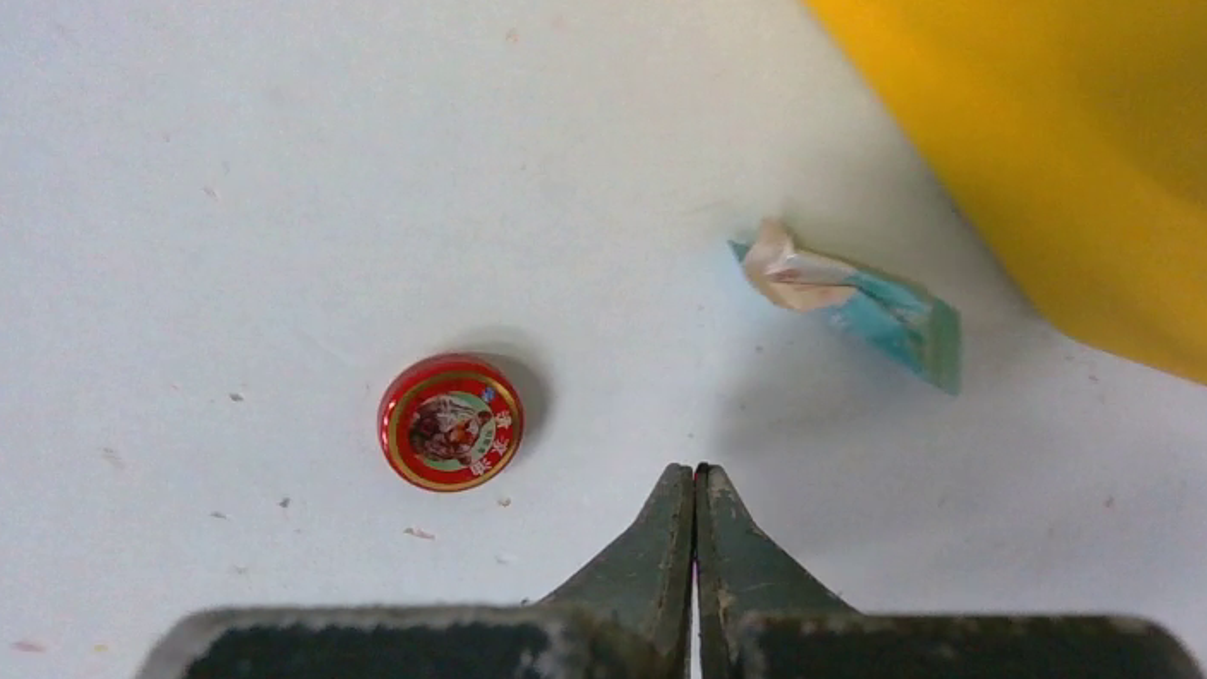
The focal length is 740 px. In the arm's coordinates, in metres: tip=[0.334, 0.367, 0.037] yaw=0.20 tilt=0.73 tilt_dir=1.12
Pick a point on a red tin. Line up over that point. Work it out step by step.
Red tin: pixel (451, 422)
Spot straight below the gripper: (655, 447)
Error right in the image ≈ -0.043 m
Error up in the image ≈ 0.017 m
Image right, in the arm's axes = (cos(yaw), sin(yaw)) = (cos(0.20), sin(0.20)) = (0.980, 0.199)
Image up, in the arm's axes = (-sin(yaw), cos(yaw)) = (-0.199, 0.980)
Move = error right * image right + error up * image up = -0.043 * (0.980, 0.199) + 0.017 * (-0.199, 0.980) = (-0.046, 0.008) m
Goal = tip + move = (0.334, 0.367) + (-0.046, 0.008) = (0.288, 0.375) m
Distance to move = sqrt((-0.046)^2 + 0.008^2) = 0.047 m
Lined up to begin with (within 0.02 m)? 0.047 >= 0.02, so no
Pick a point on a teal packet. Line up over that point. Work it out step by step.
Teal packet: pixel (854, 299)
Spot straight below the gripper: (655, 447)
Error right in the image ≈ 0.045 m
Error up in the image ≈ 0.032 m
Image right, in the arm's axes = (cos(yaw), sin(yaw)) = (cos(0.20), sin(0.20)) = (0.980, 0.199)
Image up, in the arm's axes = (-sin(yaw), cos(yaw)) = (-0.199, 0.980)
Move = error right * image right + error up * image up = 0.045 * (0.980, 0.199) + 0.032 * (-0.199, 0.980) = (0.038, 0.040) m
Goal = tip + move = (0.334, 0.367) + (0.038, 0.040) = (0.372, 0.407) m
Distance to move = sqrt(0.038^2 + 0.040^2) = 0.055 m
Lined up to begin with (within 0.02 m)? 0.055 >= 0.02, so no
